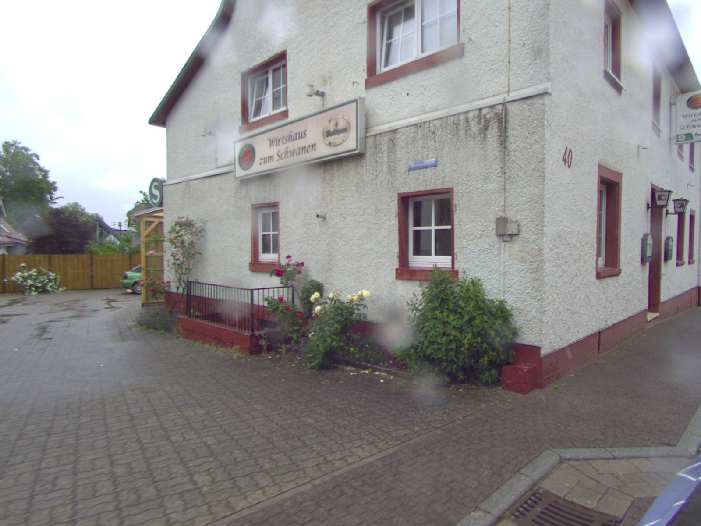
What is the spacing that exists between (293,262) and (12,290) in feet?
68.7

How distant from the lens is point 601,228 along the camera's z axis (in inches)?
244

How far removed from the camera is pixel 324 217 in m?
7.31

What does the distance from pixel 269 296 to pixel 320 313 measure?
8.34ft

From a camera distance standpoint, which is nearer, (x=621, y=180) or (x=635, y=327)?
(x=621, y=180)

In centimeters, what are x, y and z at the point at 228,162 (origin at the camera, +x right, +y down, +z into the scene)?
(-271, -214, 956)

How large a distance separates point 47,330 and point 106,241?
3098cm

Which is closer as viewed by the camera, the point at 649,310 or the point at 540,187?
the point at 540,187

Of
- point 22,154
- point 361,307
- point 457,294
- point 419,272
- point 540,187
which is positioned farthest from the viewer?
point 22,154

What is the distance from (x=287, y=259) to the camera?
7.71 m

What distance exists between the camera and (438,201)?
6.11m

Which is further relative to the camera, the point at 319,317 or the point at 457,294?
the point at 319,317

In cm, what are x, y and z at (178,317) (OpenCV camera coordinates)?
(-418, 127, 1048)

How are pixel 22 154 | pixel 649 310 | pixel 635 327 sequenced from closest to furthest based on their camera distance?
pixel 635 327 → pixel 649 310 → pixel 22 154

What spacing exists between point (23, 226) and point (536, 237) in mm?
26029

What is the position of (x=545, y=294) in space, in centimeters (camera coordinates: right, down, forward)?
(217, 34, 490)

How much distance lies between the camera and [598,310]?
6327mm

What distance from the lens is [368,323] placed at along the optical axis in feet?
22.0

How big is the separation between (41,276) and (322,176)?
68.4 ft

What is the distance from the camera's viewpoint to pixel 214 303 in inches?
389

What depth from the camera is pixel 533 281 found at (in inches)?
195

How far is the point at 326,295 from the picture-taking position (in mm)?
7328

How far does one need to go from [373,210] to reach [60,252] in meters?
22.4
